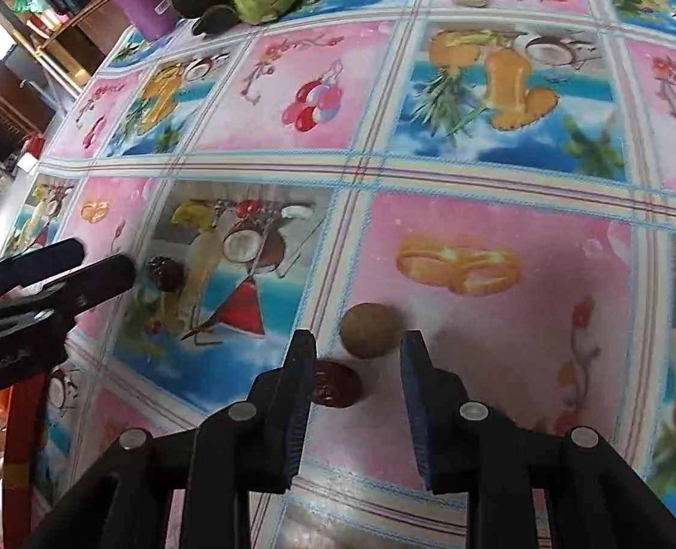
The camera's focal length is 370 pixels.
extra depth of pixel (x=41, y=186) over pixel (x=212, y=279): 13.7 centimeters
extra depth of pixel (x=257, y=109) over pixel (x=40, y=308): 11.8 centimeters
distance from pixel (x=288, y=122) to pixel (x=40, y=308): 17.5 centimeters
